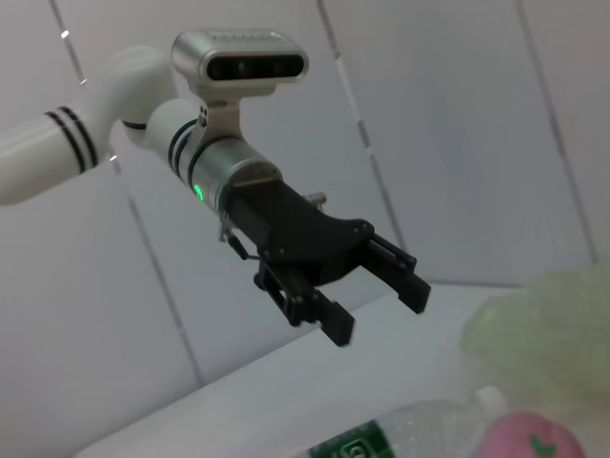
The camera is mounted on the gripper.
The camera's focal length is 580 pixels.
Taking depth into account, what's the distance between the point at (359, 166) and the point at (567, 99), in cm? Roughly 44.7 cm
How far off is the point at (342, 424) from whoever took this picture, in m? Roughly 0.596 m
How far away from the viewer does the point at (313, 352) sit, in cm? Roughly 87.0 cm
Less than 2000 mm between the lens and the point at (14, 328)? Yes
